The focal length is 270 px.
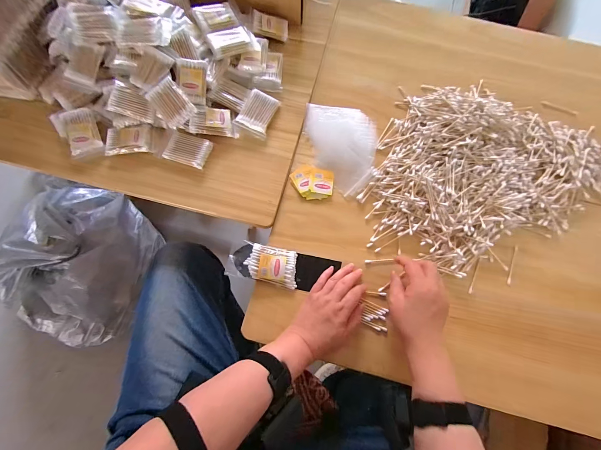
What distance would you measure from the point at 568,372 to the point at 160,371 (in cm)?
64.1

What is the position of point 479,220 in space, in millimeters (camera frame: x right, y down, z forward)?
(309, -8, 473)

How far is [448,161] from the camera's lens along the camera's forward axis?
499 millimetres

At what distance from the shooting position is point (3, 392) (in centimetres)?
97.0

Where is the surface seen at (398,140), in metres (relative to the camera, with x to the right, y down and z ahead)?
(0.189, -0.164, 0.532)

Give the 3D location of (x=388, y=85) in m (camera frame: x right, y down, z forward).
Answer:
(0.185, -0.294, 0.580)

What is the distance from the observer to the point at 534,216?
0.497 meters

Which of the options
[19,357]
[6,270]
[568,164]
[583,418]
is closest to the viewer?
[583,418]

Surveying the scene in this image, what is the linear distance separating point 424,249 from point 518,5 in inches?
48.77

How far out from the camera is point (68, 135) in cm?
50.6

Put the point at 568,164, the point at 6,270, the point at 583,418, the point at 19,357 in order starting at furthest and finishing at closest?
1. the point at 19,357
2. the point at 6,270
3. the point at 568,164
4. the point at 583,418

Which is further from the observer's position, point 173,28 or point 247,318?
point 173,28

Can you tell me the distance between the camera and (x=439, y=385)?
34.3cm

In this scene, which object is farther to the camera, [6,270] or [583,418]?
[6,270]

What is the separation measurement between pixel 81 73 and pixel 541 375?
0.954 m

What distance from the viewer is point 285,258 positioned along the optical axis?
45.8cm

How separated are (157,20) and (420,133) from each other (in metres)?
0.524

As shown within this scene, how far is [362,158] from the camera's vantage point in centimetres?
50.7

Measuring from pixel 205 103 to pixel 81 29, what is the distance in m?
0.244

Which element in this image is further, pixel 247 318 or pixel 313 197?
pixel 313 197

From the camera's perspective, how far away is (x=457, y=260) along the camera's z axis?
1.508 ft

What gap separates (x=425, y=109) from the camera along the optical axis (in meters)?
0.536

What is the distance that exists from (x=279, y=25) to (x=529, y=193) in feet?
1.943
